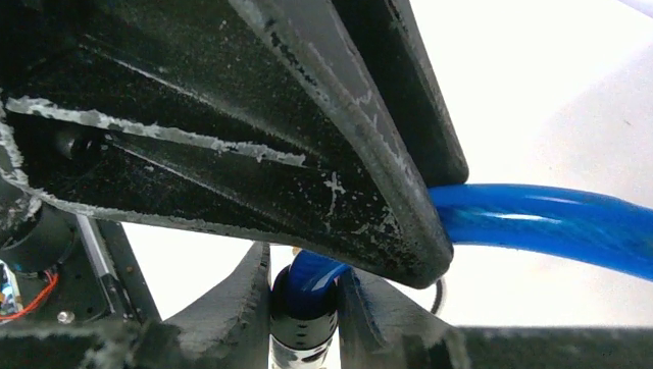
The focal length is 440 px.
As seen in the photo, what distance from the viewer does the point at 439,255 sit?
0.082m

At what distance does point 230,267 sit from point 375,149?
0.377 metres

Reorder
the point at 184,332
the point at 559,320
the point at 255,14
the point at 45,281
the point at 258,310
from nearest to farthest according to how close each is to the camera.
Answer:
the point at 255,14, the point at 184,332, the point at 258,310, the point at 559,320, the point at 45,281

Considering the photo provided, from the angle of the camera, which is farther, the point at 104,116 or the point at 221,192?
the point at 221,192

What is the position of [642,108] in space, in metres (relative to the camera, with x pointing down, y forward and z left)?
(-0.085, 0.508, -0.354)

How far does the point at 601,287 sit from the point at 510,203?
15.19 inches

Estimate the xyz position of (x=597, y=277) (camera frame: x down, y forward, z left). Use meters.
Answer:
(0.083, 0.395, -0.240)

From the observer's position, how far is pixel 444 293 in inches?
15.47

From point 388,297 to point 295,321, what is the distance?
36 mm

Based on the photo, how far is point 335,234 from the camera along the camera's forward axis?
83 millimetres

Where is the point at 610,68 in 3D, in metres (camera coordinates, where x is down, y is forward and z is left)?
(-0.140, 0.546, -0.343)

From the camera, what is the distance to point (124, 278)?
42.0cm

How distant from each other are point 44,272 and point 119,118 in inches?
16.96

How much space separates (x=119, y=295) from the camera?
1.323 ft

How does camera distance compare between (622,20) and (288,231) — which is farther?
(622,20)

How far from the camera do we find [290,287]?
0.384 feet

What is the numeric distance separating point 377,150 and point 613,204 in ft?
0.128

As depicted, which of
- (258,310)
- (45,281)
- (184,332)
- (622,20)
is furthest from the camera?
(622,20)

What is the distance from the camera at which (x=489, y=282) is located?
0.397 metres

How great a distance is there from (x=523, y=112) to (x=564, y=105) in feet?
0.160

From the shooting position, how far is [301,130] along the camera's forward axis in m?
0.068

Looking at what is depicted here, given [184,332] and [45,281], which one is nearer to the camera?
[184,332]

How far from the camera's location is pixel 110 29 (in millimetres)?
63
